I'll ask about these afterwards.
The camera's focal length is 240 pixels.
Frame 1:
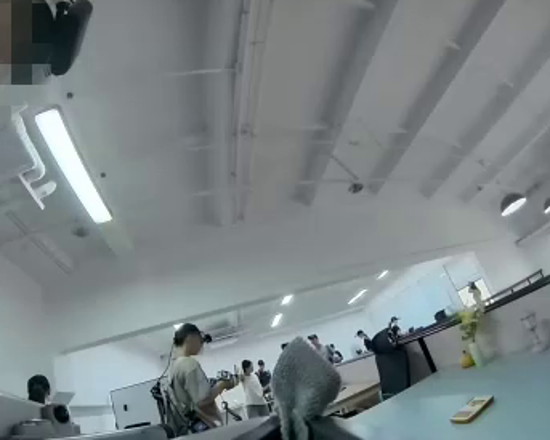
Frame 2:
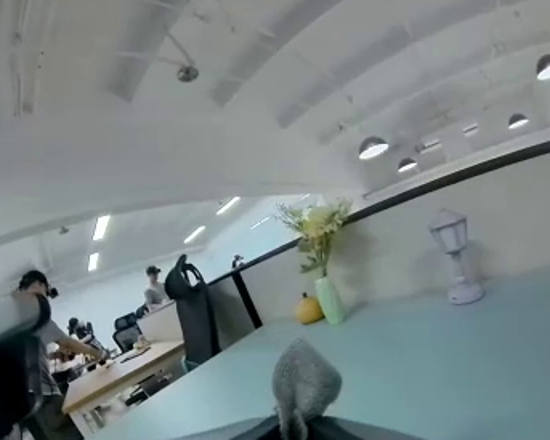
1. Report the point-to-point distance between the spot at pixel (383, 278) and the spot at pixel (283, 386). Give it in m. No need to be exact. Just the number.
0.6
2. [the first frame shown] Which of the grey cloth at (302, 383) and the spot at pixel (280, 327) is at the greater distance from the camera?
spot at pixel (280, 327)
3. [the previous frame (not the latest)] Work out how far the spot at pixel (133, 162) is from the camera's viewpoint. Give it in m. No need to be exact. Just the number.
2.4
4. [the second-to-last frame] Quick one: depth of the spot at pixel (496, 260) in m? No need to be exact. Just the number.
4.1
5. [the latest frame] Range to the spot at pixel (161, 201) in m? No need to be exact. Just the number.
2.6
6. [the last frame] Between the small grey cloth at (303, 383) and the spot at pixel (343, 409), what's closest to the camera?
small grey cloth at (303, 383)
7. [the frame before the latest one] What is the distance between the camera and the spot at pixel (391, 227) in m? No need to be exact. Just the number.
3.9
